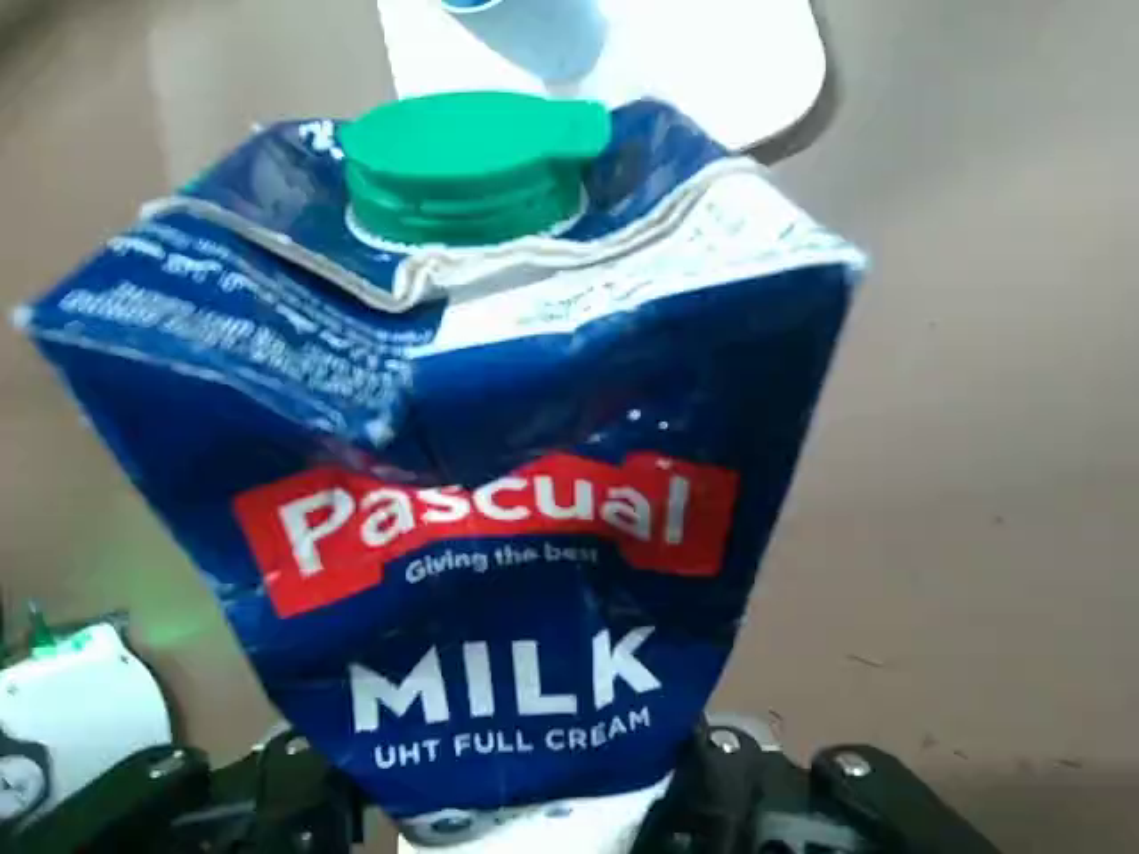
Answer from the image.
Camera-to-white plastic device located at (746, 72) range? Approximately 38.5 centimetres
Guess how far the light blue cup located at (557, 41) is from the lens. Approximately 39.0 centimetres
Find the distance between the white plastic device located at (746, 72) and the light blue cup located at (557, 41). Approximately 10.8 centimetres
